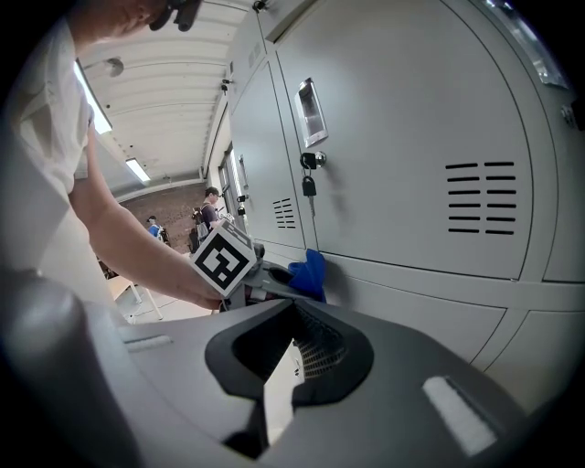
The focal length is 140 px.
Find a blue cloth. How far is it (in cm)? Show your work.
Location: (307, 273)
Edges: (293, 276), (324, 275)
Size in the image = √((324 - 293)² + (276 - 275)²) = 31 px
Physical size ≈ 4.8 cm
Depth = focal length × physical size / size in the image = 140 × 4.8 / 31 = 21.7 cm
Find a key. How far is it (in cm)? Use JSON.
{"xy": [309, 190], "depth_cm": 16.7}
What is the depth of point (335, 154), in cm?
15.6
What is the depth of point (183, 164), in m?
3.009
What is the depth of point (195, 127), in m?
1.871
